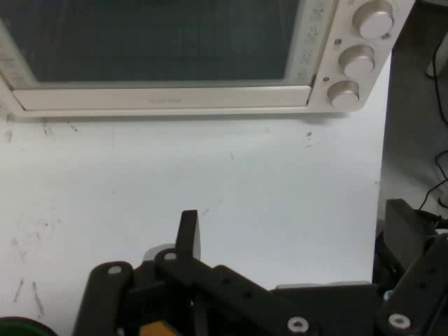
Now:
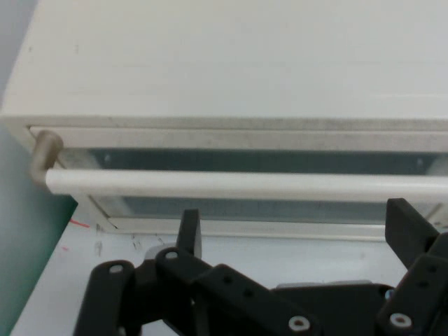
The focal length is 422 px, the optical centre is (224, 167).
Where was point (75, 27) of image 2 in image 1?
out of view
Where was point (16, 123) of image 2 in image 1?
out of view
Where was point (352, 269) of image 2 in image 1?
[260, 136]
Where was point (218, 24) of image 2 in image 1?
out of view
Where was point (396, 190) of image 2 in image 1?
out of view
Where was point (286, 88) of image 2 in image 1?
out of view
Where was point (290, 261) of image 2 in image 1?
[203, 133]
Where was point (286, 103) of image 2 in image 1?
out of view
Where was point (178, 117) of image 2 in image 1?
out of view
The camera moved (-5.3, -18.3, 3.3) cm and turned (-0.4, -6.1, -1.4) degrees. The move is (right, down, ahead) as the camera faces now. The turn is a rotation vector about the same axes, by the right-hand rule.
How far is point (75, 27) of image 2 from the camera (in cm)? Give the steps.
Same point in image 1: out of view, so can't triangulate
Depth ≈ 37.9 cm
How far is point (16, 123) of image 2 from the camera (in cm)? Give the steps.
Same point in image 1: out of view, so can't triangulate
Depth ≈ 34.8 cm
